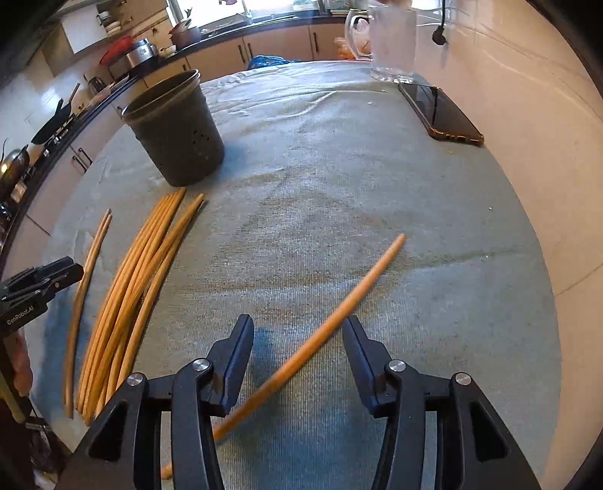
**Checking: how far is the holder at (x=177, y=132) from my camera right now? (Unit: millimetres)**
157

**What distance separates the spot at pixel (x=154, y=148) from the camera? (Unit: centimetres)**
16.3

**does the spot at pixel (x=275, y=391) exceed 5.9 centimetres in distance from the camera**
Yes

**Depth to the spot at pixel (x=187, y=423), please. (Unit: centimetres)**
4.9

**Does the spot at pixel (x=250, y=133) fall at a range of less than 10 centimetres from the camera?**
No

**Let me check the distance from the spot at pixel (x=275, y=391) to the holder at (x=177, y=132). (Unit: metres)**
0.209

